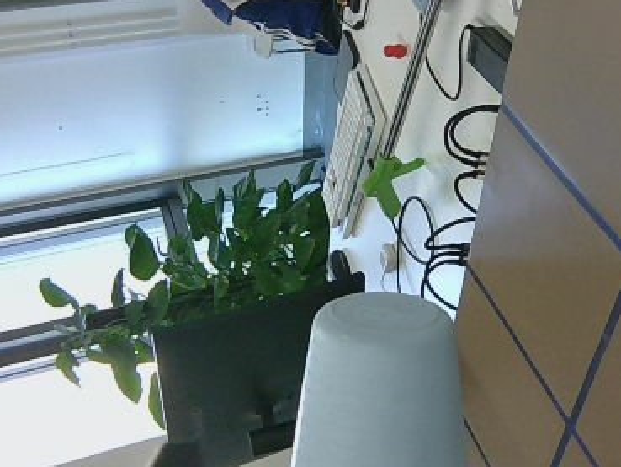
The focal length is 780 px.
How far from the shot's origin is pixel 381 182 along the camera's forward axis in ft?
3.824

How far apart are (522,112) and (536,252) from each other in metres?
0.145

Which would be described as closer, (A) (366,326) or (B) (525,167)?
(A) (366,326)

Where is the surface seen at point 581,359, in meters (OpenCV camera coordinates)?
(0.261, 0.122, 0.747)

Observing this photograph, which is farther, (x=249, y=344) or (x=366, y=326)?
(x=249, y=344)

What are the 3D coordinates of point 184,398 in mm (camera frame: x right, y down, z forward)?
(-183, 241, 1194)

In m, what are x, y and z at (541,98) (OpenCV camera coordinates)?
(0.216, -0.126, 0.714)

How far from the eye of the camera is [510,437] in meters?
0.945

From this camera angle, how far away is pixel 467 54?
36.60 inches

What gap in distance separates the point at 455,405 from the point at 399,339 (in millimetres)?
38

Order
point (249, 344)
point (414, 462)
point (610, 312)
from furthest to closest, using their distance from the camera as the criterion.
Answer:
point (249, 344) > point (610, 312) > point (414, 462)

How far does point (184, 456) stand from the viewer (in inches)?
5.62

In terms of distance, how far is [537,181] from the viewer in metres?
0.753

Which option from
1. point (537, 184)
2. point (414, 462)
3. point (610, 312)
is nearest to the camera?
point (414, 462)

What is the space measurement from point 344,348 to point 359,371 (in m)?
0.012

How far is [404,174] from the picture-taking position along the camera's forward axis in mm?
1265

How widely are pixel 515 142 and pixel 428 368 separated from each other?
50.4cm

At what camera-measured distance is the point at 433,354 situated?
32.4 centimetres

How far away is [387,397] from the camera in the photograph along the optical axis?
0.316m

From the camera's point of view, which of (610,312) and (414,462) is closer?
(414,462)

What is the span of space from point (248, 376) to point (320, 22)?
0.848 metres

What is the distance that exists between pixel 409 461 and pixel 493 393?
0.680 m

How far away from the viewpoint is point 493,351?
935 mm
